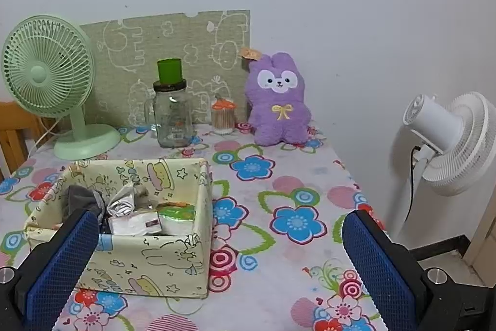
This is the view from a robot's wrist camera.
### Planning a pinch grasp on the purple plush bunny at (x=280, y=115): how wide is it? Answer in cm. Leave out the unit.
11.7

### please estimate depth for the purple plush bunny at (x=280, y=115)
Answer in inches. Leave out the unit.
24.1

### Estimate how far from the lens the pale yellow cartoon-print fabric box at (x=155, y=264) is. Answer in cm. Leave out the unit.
26.1

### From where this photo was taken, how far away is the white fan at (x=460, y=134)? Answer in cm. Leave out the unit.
56.2

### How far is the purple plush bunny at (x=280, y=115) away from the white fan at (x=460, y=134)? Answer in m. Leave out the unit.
0.474

